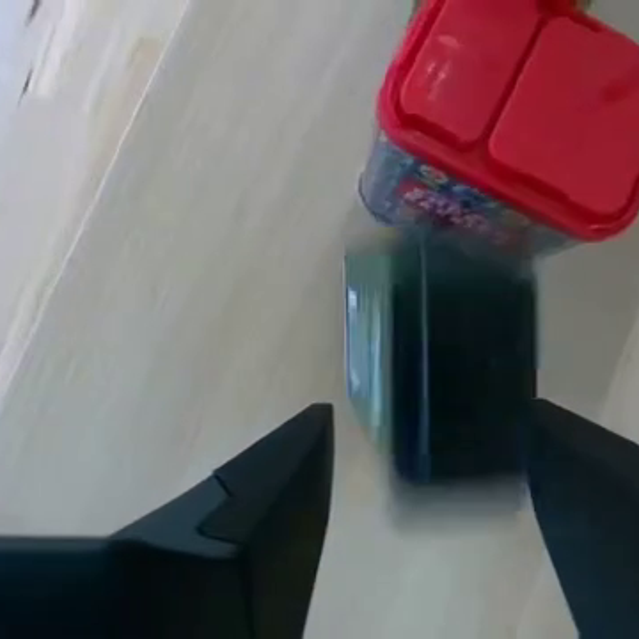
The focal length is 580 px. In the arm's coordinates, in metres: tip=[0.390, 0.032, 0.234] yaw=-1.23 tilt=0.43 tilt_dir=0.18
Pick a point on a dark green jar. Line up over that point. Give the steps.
Dark green jar: pixel (455, 380)
Spot straight below the gripper: (424, 420)
Offset right in the image ≈ 0.006 m
Offset up in the image ≈ 0.008 m
Image right, in the arm's axes = (cos(yaw), sin(yaw)) = (cos(-1.23), sin(-1.23)) = (0.334, -0.942)
Image up, in the arm's axes = (-sin(yaw), cos(yaw)) = (0.942, 0.334)
Move = offset right × image right + offset up × image up = 0.006 × (0.334, -0.942) + 0.008 × (0.942, 0.334) = (0.010, -0.003) m
New position = tip + move = (0.390, 0.032) + (0.010, -0.003) = (0.400, 0.029) m
Distance to move = √(0.010² + (-0.003)²) = 0.010 m
Already lined up (within 0.02 m)? 0.010 < 0.02, so yes
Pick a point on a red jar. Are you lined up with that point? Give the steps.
Red jar: pixel (535, 107)
Spot straight below the gripper: (424, 420)
Offset right in the image ≈ 0.027 m
Offset up in the image ≈ 0.069 m
Image right, in the arm's axes = (cos(yaw), sin(yaw)) = (cos(-1.23), sin(-1.23)) = (0.334, -0.942)
Image up, in the arm's axes = (-sin(yaw), cos(yaw)) = (0.942, 0.334)
Move = offset right × image right + offset up × image up = 0.027 × (0.334, -0.942) + 0.069 × (0.942, 0.334) = (0.074, -0.002) m
New position = tip + move = (0.390, 0.032) + (0.074, -0.002) = (0.464, 0.030) m
Distance to move = √(0.074² + (-0.002)²) = 0.074 m
Lined up (within 0.02 m)? 0.074 ≥ 0.02, so no
